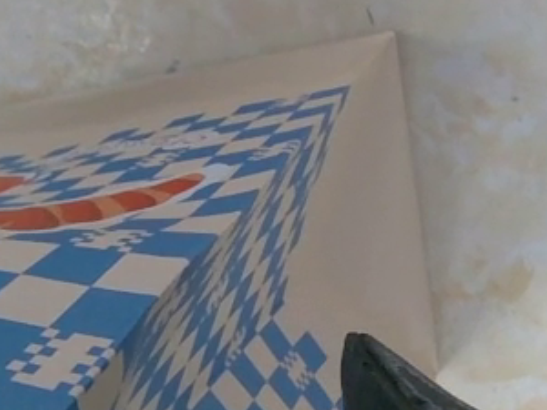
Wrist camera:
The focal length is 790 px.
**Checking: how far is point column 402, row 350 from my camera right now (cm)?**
The camera is 32.5 centimetres from point column 402, row 350.

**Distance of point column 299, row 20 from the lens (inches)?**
It's roughly 13.4 inches from the lens.

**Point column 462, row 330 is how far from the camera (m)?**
Approximately 0.353 metres.

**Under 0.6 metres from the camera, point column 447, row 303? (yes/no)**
yes

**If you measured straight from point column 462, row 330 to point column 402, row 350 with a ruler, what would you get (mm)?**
42 millimetres

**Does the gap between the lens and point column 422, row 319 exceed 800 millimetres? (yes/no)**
no

